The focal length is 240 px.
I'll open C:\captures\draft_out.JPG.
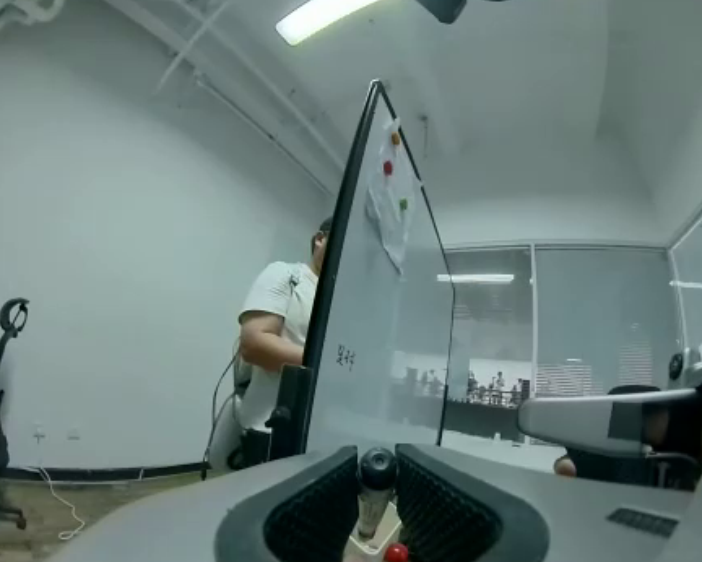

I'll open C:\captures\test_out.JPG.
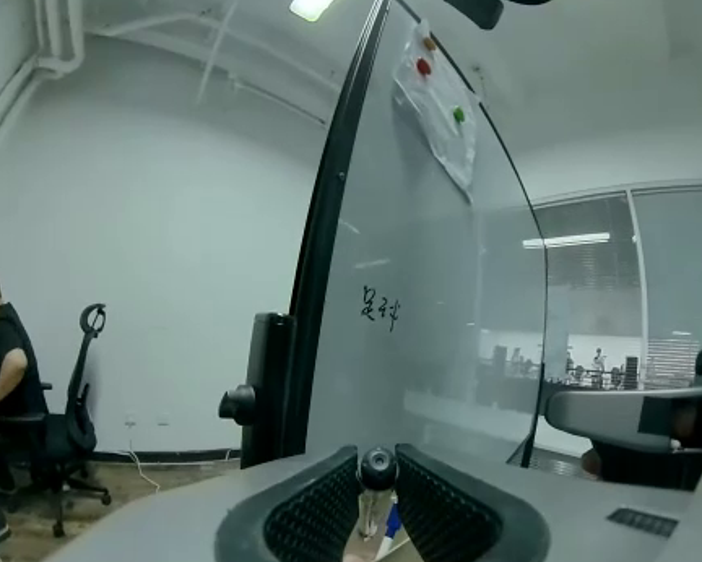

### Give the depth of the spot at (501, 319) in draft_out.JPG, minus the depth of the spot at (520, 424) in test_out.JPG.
1.3 meters

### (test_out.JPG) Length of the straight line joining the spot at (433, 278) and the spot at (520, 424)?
approximately 0.8 meters

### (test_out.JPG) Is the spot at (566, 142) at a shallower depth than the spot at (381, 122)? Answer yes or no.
no

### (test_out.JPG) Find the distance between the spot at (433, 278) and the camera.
approximately 0.3 meters

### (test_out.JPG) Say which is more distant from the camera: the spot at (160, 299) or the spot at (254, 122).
the spot at (254, 122)

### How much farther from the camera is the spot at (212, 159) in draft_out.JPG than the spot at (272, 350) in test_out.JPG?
1.9 meters

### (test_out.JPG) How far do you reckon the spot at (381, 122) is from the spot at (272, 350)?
approximately 0.2 meters

